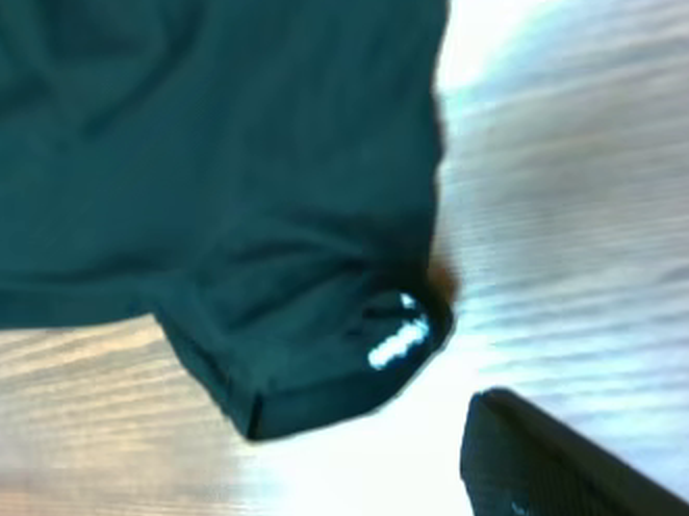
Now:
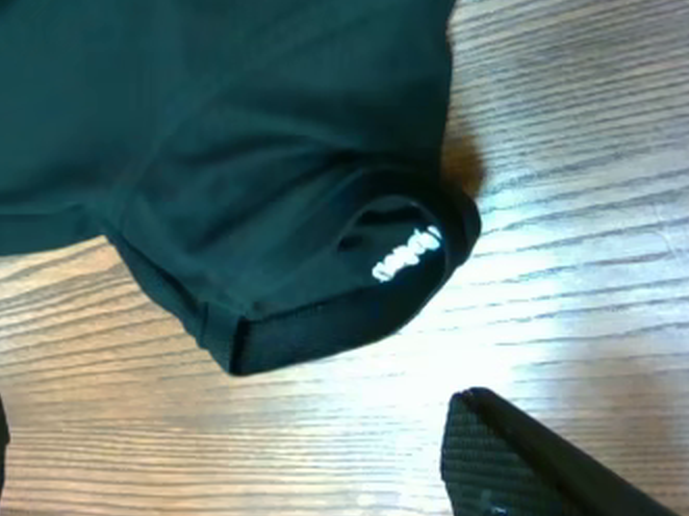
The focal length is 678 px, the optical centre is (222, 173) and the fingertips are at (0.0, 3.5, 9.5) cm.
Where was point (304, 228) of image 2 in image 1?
[319, 318]
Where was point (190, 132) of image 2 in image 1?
[238, 235]
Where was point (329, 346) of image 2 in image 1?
[329, 418]
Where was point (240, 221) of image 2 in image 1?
[269, 309]
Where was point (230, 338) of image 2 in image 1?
[248, 408]
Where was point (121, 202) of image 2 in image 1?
[173, 287]
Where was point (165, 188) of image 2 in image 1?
[212, 278]
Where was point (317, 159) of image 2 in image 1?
[334, 264]
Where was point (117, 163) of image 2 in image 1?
[175, 255]
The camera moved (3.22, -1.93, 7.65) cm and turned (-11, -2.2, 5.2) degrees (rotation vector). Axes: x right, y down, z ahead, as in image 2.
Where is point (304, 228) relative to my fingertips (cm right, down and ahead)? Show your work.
Match in image 1: (319, 318)
Lens distortion: small
With the camera's turn undone = (319, 318) rotated by (11, 2.2, -5.2) degrees = (350, 176)
Disparity in y = 176 - 228 = -52 px
Pixels from centre = 176 - 173 = 3 px
Depth = (focal length * move down - pixels from centre * move ahead) / disparity = (678 * (-1.93) - 3 * 7.65) / (-52) = (-1308.54 - 22.95) / (-52) = -1331.49 / (-52) = 25.6 cm
Right of the camera = (x - centre x) * depth / focal length = (304 - 222) * 25.6 / 678 = 3.1 cm
Down from the camera = (y - centre y) * depth / focal length = (228 - 173) * 25.6 / 678 = 2.1 cm
From the fingertips = (right, down, depth) - fingertips = (3.1, 2.1, 25.6) - (0.0, 3.5, 9.5) = (3.1, -1.4, 16.1) cm
Between the fingers? no
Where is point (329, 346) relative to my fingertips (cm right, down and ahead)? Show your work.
Match in image 1: (329, 418)
Lens distortion: small
With the camera's turn undone = (329, 418) rotated by (11, 2.2, -5.2) degrees = (365, 269)
Disparity in y = 269 - 346 = -77 px
Pixels from centre = 269 - 173 = 96 px
Depth = (focal length * move down - pixels from centre * move ahead) / disparity = (678 * (-1.93) - 96 * 7.65) / (-77) = (-1308.54 - 734.4) / (-77) = -2042.94 / (-77) = 26.5 cm
Right of the camera = (x - centre x) * depth / focal length = (329 - 222) * 26.5 / 678 = 4.2 cm
Down from the camera = (y - centre y) * depth / focal length = (346 - 173) * 26.5 / 678 = 6.8 cm
From the fingertips = (right, down, depth) - fingertips = (4.2, 6.8, 26.5) - (0.0, 3.5, 9.5) = (4.2, 3.3, 17.0) cm
Between the fingers? no
